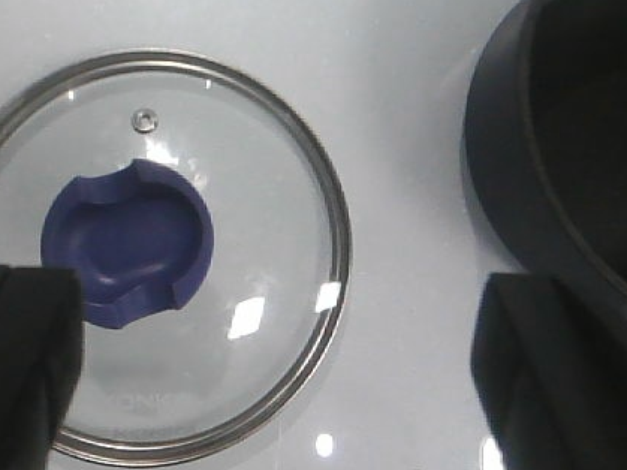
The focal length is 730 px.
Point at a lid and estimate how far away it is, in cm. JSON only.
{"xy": [150, 171], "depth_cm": 27.0}
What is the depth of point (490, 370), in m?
0.101
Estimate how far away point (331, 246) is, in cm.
32.4
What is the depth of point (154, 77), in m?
0.336
